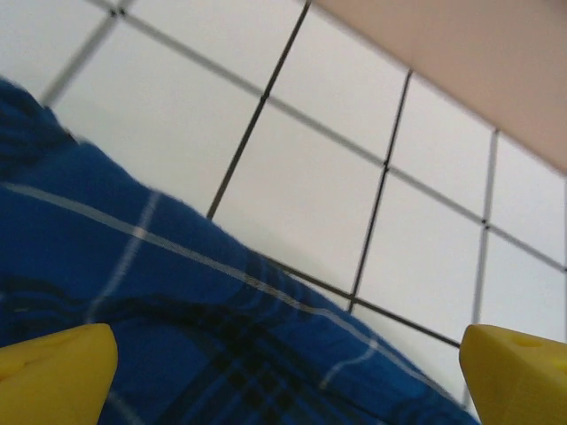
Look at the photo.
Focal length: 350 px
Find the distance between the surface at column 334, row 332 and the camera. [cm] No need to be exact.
17 centimeters
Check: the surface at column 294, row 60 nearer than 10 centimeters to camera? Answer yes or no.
No
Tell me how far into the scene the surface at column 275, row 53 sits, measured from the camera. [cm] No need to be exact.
24 centimeters
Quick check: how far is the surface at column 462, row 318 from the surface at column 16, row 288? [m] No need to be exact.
0.26 meters
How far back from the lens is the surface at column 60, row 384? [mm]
72 millimeters
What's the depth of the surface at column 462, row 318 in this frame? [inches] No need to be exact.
10 inches
